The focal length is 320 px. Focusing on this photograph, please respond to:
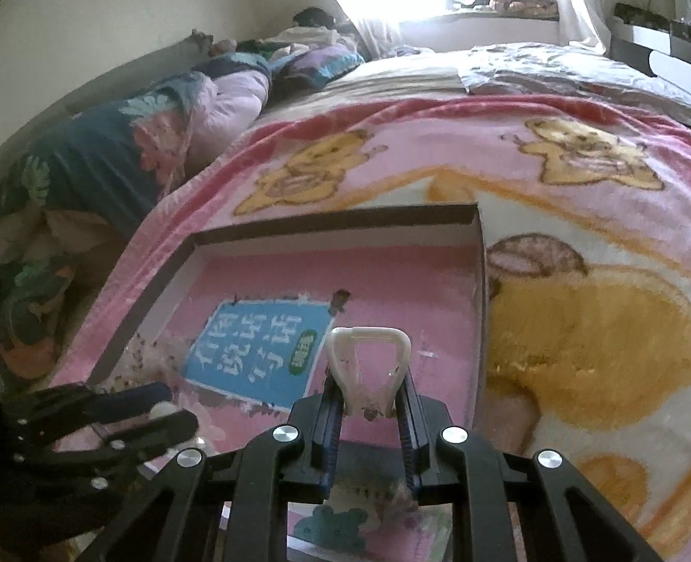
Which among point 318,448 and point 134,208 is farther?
point 134,208

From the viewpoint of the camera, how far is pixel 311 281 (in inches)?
10.04

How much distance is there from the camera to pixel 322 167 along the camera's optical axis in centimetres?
41.9

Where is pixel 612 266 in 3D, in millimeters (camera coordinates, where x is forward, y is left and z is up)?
(170, -194, 14)

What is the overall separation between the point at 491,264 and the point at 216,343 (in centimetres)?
22.0

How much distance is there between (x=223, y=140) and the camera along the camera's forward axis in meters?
0.667

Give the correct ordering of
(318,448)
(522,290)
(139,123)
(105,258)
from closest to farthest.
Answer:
(318,448) → (522,290) → (139,123) → (105,258)

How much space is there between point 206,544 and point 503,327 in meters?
0.183

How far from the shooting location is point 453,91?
0.577 meters

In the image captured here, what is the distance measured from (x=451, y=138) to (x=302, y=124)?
0.297 meters

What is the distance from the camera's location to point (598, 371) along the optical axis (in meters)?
0.129

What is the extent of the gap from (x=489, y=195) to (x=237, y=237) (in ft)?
0.823

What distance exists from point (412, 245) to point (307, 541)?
212mm

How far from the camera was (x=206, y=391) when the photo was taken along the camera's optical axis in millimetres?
206

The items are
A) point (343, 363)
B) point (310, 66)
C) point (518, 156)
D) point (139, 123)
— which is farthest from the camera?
point (310, 66)

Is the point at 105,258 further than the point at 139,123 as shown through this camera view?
Yes

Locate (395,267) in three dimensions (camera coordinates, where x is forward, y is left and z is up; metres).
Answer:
(0.235, -0.037, 0.010)

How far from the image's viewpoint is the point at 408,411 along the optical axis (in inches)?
3.44

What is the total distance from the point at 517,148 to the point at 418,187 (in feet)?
0.478

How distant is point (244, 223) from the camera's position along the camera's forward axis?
297 millimetres

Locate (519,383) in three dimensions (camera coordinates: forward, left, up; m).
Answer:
(0.146, -0.094, -0.055)

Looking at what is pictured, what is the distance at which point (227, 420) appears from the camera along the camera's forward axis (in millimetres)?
185

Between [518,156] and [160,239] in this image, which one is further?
[160,239]
